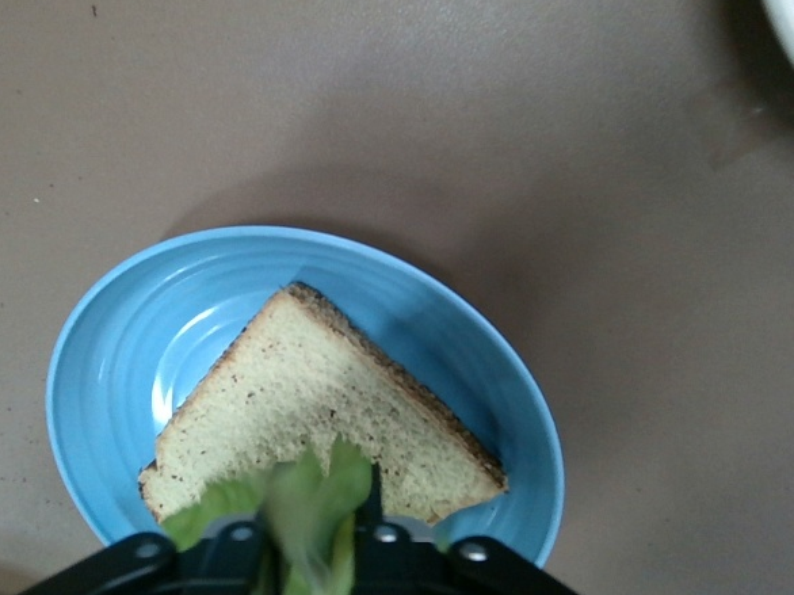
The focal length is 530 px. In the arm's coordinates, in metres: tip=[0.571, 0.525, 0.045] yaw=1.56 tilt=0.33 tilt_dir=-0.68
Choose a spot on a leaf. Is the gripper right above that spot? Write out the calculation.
Leaf: at (312, 500)
Going straight down, the gripper lands at: (348, 445)
Error right in the picture ≈ 0.002 m
Error up in the picture ≈ 0.018 m, after correcting for the viewing angle (in raw pixels, the point is below the landing spot)
Picture right, in the arm's axes = (cos(yaw), sin(yaw)) = (cos(1.56), sin(1.56)) = (0.011, 1.000)
Picture up, in the arm's axes = (-sin(yaw), cos(yaw)) = (-1.000, 0.011)
Move = error right × picture right + error up × picture up = 0.002 × (0.011, 1.000) + 0.018 × (-1.000, 0.011) = (-0.018, 0.002) m
Target = tip + move = (0.571, 0.525) + (-0.018, 0.002) = (0.553, 0.527) m
Distance to move = √((-0.018)² + 0.002²) = 0.018 m
Lined up (within 0.02 m)? 0.018 < 0.02, so yes
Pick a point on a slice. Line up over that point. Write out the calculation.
Slice: at (320, 397)
Going straight down, the gripper lands at: (348, 445)
Error right in the picture ≈ -0.010 m
Error up in the picture ≈ 0.017 m
Picture right, in the arm's axes = (cos(yaw), sin(yaw)) = (cos(1.56), sin(1.56)) = (0.011, 1.000)
Picture up, in the arm's axes = (-sin(yaw), cos(yaw)) = (-1.000, 0.011)
Move = error right × picture right + error up × picture up = -0.010 × (0.011, 1.000) + 0.017 × (-1.000, 0.011) = (-0.017, -0.010) m
Target = tip + move = (0.571, 0.525) + (-0.017, -0.010) = (0.554, 0.515) m
Distance to move = √((-0.017)² + (-0.010)²) = 0.01972 m
Lined up already (within 0.02 m)? 0.01972 < 0.02, so yes
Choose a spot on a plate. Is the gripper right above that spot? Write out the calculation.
Plate: at (103, 384)
Going straight down, the gripper lands at: (348, 445)
Error right in the picture ≈ -0.097 m
Error up in the picture ≈ 0.015 m
Picture right, in the arm's axes = (cos(yaw), sin(yaw)) = (cos(1.56), sin(1.56)) = (0.011, 1.000)
Picture up, in the arm's axes = (-sin(yaw), cos(yaw)) = (-1.000, 0.011)
Move = error right × picture right + error up × picture up = -0.097 × (0.011, 1.000) + 0.015 × (-1.000, 0.011) = (-0.016, -0.097) m
Target = tip + move = (0.571, 0.525) + (-0.016, -0.097) = (0.555, 0.428) m
Distance to move = √((-0.016)² + (-0.097)²) = 0.098 m
Lined up (within 0.02 m)? 0.098 ≥ 0.02, so no
